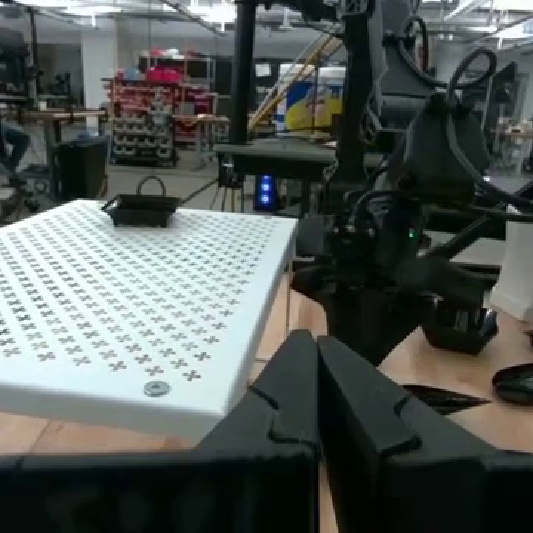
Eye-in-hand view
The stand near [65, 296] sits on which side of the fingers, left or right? Left
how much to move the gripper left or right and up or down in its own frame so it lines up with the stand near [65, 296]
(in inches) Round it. Left: 5 in; down: 2 in
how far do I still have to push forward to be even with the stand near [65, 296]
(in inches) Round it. 6 in
